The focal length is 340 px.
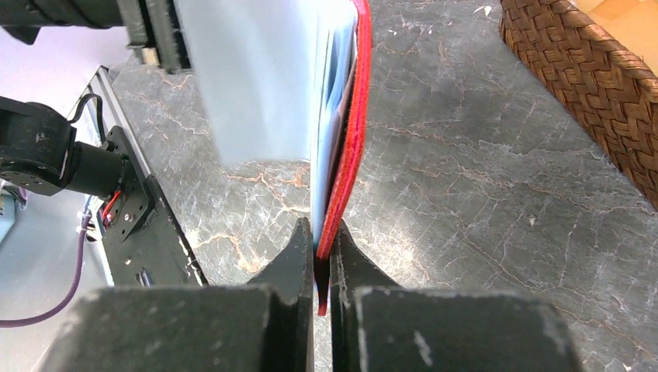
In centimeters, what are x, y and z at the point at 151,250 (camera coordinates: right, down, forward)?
(-20.1, 7.3, 38.2)

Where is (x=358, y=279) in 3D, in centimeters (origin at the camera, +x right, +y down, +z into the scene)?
(0.8, 2.2, 8.1)

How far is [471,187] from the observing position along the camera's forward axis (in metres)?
0.219

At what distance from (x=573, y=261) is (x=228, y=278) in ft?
0.866

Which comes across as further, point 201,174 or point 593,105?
point 201,174

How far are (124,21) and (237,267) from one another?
210mm

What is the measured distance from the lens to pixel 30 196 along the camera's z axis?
641 millimetres

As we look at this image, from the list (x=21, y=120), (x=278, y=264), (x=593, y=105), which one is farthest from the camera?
(x=21, y=120)

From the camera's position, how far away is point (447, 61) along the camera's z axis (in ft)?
0.828

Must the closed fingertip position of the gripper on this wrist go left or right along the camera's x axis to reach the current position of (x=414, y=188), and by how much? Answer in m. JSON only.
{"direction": "right", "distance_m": 0.064}

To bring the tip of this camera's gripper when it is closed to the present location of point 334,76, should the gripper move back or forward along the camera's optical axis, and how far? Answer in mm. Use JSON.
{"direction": "back", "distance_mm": 56}

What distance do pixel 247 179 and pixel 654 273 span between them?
0.298 metres

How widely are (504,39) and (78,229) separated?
565 millimetres

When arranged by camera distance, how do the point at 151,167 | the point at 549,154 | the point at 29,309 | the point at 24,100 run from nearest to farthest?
1. the point at 549,154
2. the point at 151,167
3. the point at 29,309
4. the point at 24,100

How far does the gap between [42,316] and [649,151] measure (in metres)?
0.678

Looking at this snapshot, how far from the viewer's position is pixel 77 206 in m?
0.520

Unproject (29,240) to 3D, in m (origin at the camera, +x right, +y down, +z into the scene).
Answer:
(-0.521, 0.094, 0.582)

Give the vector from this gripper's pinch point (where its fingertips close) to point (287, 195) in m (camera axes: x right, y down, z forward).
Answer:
(-0.034, -0.009, 0.151)

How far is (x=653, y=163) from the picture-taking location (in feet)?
0.475

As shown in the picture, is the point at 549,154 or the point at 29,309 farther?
the point at 29,309

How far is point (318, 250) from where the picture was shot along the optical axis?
10.2 centimetres

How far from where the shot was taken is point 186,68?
0.193 m

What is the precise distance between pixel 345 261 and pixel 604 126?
0.162m

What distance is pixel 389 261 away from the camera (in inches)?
9.22

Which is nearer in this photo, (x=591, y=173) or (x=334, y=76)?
(x=334, y=76)

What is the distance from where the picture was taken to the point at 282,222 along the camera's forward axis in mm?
295

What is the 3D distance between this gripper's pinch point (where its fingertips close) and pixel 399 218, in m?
0.104
